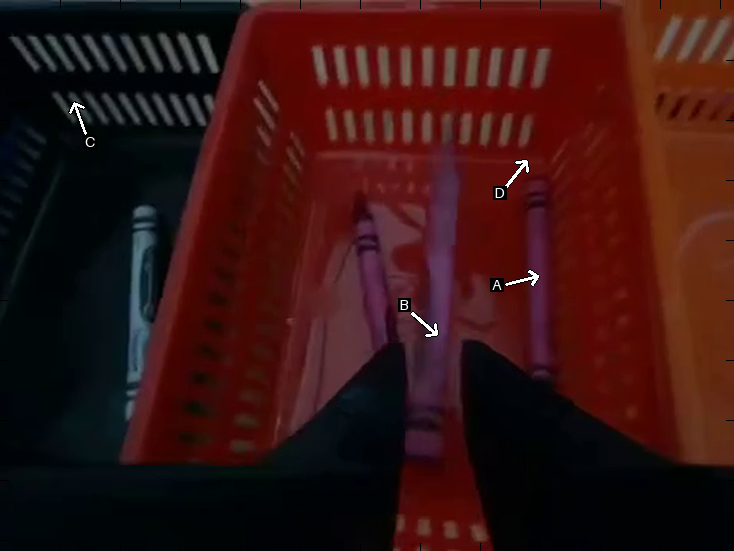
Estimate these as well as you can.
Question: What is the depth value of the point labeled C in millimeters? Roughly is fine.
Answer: 197

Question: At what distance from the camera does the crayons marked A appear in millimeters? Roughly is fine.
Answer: 161

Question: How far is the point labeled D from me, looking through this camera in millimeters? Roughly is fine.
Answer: 182

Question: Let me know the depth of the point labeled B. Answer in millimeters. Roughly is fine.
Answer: 158

